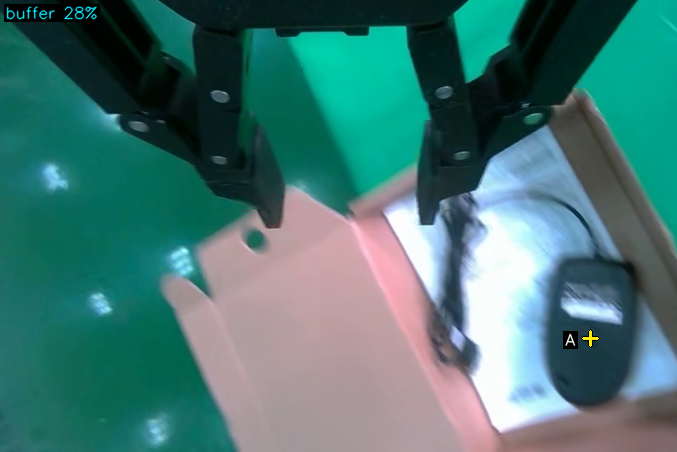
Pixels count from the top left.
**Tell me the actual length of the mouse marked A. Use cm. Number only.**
12

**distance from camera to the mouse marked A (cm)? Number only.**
30

